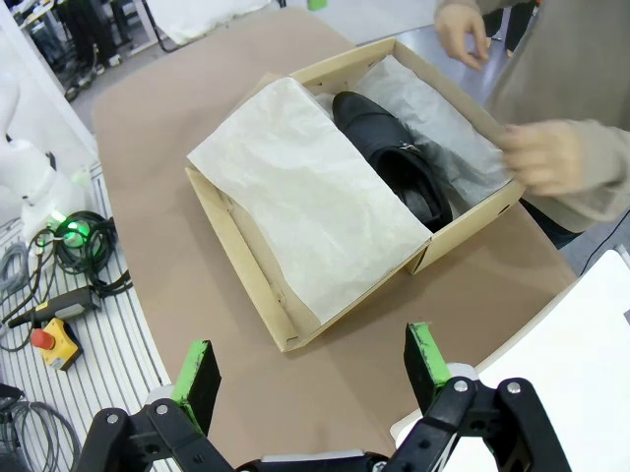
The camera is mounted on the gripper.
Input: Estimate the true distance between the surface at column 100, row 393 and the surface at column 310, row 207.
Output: Somewhere around 53.7 centimeters.
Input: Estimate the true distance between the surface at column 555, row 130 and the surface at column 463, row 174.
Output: Somewhere around 17.4 centimeters.
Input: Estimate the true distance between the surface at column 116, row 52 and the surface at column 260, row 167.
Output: Somewhere around 283.1 centimeters.
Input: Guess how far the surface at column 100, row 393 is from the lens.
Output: 55.6 centimeters from the camera.
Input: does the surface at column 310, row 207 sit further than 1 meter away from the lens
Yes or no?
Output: no
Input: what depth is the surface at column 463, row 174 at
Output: About 47.4 centimeters from the camera.
